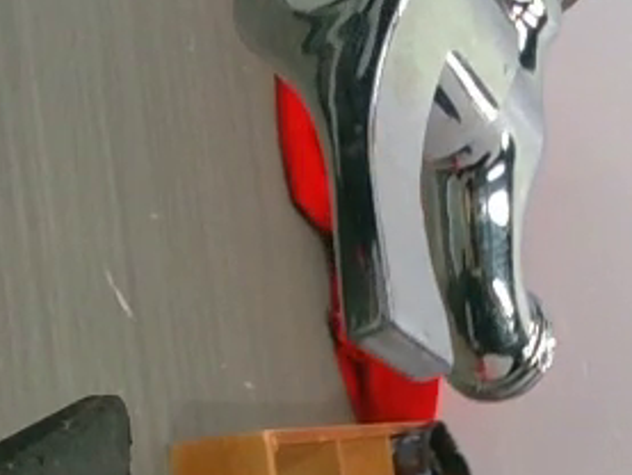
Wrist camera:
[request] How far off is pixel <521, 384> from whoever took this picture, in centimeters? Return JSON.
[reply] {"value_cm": 15.1}
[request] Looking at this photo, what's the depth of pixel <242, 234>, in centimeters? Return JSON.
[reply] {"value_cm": 56.9}
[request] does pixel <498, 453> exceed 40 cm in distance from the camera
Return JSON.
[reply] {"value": true}
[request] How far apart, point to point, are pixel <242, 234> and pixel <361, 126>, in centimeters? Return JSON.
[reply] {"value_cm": 45.9}
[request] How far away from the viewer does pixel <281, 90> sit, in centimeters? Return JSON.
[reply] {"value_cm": 66.1}
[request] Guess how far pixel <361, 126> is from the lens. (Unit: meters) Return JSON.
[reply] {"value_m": 0.112}
